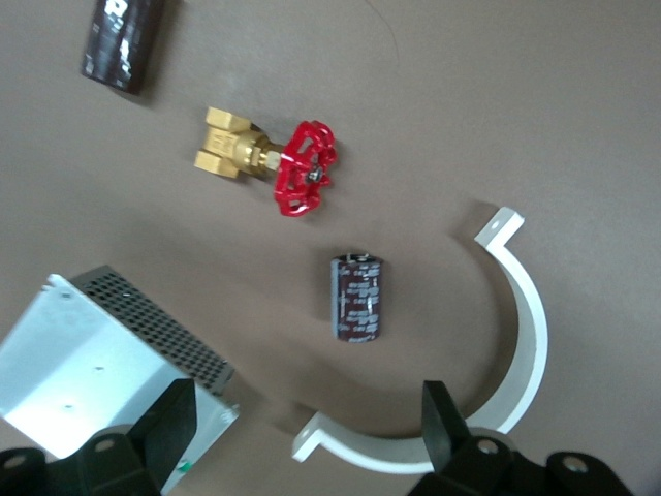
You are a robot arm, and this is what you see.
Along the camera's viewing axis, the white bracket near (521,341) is 25 cm out.
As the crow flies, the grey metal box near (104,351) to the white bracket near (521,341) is 25 cm.
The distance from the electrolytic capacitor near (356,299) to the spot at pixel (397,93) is 12 cm.
